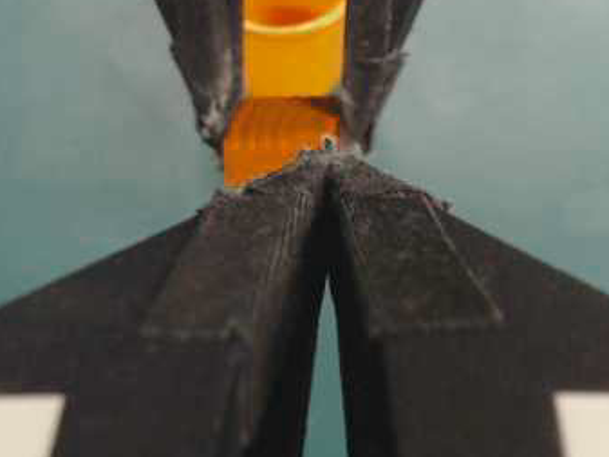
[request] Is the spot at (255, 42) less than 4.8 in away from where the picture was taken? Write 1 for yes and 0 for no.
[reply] 0
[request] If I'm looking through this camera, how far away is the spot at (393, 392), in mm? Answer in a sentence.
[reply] From where the picture was taken, the spot at (393, 392) is about 61 mm away.
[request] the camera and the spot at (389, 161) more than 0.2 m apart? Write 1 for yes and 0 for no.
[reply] 1
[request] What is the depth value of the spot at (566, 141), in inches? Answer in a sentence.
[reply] The spot at (566, 141) is at a depth of 16.6 in.
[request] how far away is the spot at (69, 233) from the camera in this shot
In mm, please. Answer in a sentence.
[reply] Measured from the camera, the spot at (69, 233) is 402 mm away.
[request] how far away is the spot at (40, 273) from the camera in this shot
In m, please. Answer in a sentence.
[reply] Seen from the camera, the spot at (40, 273) lies at a depth of 0.395 m.
